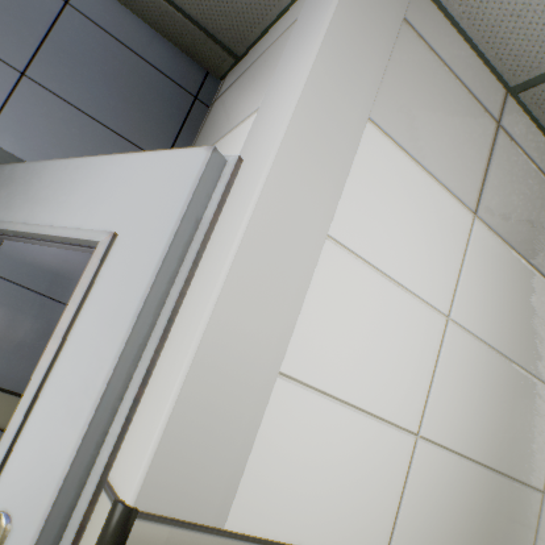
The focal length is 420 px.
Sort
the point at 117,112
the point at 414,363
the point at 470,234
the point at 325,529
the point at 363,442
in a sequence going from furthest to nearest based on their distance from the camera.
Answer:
1. the point at 117,112
2. the point at 470,234
3. the point at 414,363
4. the point at 363,442
5. the point at 325,529

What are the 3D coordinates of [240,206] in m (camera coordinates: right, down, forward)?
(-0.11, -0.21, 1.35)

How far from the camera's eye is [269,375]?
126 cm

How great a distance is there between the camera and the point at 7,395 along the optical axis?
189 cm

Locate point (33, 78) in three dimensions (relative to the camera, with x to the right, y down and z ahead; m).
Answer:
(-1.23, -0.99, 2.13)

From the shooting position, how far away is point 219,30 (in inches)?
93.4

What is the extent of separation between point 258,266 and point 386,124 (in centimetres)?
83

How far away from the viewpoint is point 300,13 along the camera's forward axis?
1821 millimetres

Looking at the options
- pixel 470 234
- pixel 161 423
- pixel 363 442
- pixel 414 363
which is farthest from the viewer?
pixel 470 234

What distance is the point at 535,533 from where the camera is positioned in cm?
205

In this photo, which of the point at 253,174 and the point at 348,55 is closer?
the point at 253,174

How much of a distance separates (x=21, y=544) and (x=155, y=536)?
33 centimetres

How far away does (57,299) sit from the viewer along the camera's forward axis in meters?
2.09

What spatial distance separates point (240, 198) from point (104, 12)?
1763 mm

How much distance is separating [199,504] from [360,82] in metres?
1.48

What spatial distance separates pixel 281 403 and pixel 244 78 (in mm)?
1719

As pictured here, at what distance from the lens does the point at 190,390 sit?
3.67ft

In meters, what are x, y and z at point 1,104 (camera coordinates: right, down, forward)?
(-1.34, -0.82, 2.04)

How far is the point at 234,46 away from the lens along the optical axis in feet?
8.00

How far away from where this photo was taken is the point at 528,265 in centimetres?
218

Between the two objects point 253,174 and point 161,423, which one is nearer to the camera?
point 161,423

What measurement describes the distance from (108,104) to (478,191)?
1.95m
